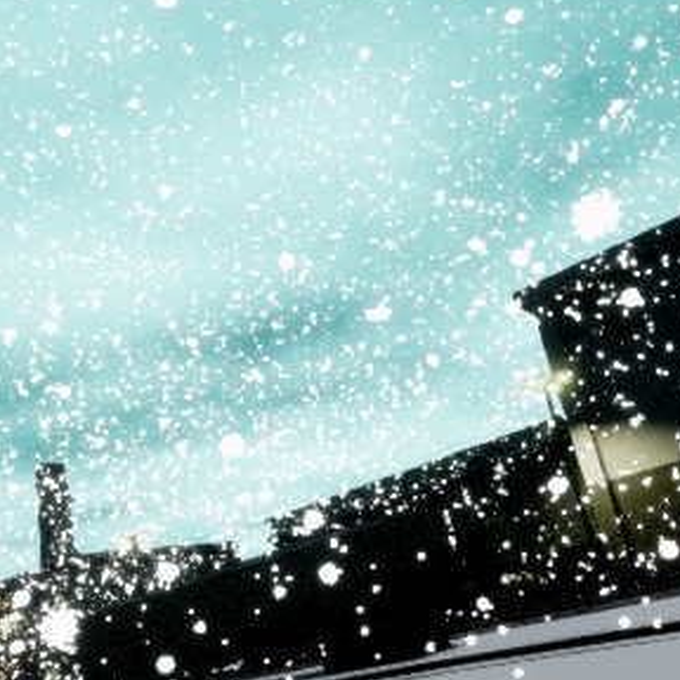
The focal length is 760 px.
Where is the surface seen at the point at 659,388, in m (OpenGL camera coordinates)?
(15.35, -2.47, -35.27)

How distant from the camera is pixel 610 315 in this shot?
3738 centimetres

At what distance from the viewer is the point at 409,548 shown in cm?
1953

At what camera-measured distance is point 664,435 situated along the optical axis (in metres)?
34.8

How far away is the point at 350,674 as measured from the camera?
1846cm

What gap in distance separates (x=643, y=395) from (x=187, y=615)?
77.1ft

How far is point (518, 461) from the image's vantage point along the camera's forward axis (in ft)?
158

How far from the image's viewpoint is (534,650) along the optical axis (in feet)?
49.2

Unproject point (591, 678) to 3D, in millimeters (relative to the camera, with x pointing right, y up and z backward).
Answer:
(3583, -4839, -10261)

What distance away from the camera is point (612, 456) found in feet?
118

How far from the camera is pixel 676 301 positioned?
35.6m

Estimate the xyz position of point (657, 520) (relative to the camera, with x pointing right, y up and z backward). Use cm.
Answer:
(1497, -861, -3428)

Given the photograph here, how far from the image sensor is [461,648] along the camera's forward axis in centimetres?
1894
